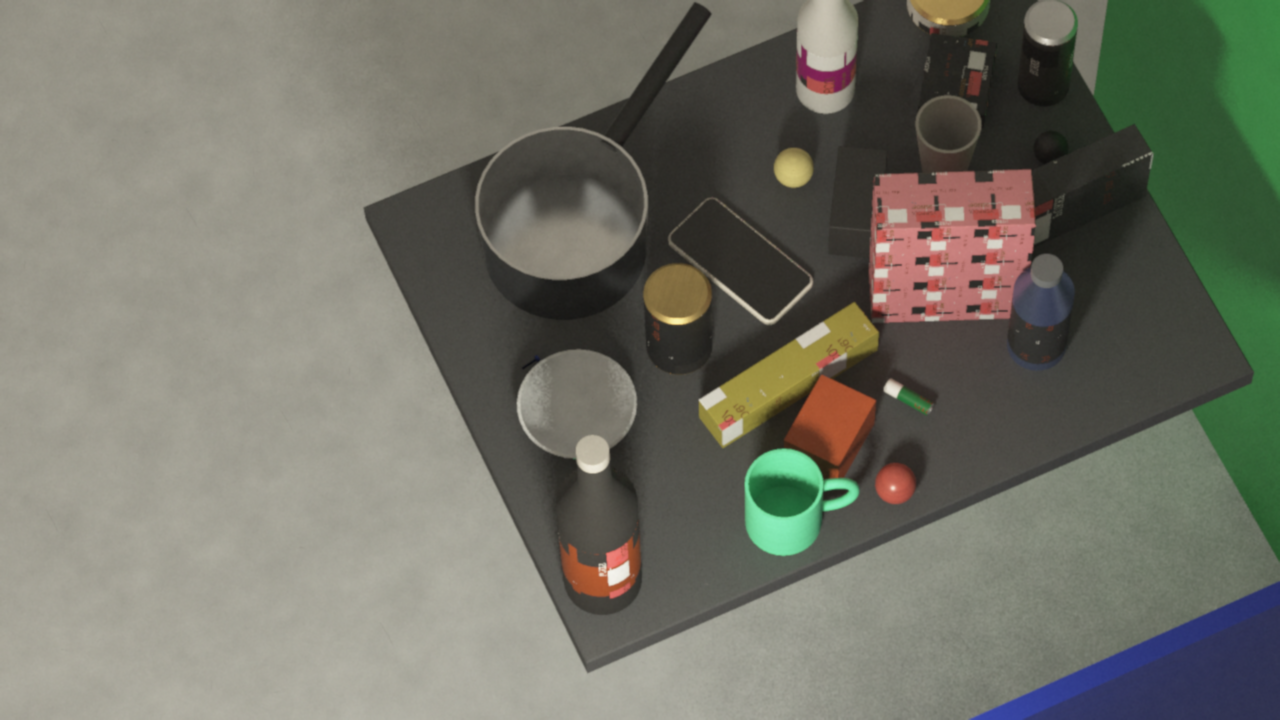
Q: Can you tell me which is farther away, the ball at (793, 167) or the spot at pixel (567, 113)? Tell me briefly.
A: The farther one is the spot at pixel (567, 113).
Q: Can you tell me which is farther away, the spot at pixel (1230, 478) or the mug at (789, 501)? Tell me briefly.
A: The farther one is the spot at pixel (1230, 478).
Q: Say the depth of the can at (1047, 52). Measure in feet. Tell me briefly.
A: That's 13.9 ft.
